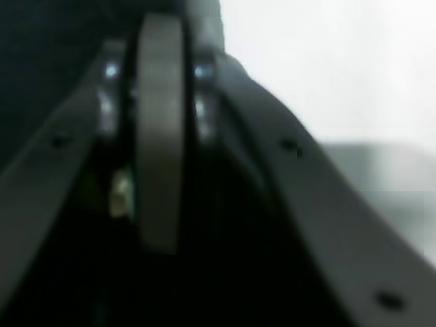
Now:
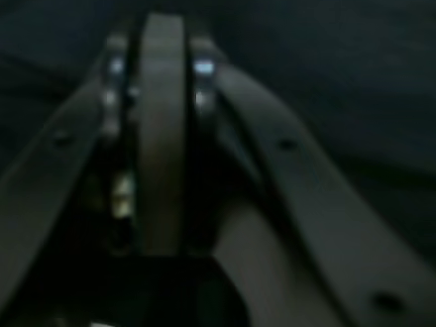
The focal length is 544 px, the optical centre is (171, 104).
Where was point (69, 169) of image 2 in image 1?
on the gripper
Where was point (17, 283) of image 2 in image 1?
on the gripper
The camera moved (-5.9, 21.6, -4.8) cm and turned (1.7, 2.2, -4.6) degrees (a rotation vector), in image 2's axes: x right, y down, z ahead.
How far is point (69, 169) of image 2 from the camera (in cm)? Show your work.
Same point in image 1: it moves with the camera, so can't triangulate
Estimated depth ~ 7.9 cm
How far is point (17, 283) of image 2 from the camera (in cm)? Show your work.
Same point in image 1: it moves with the camera, so can't triangulate
Estimated depth ~ 5.9 cm
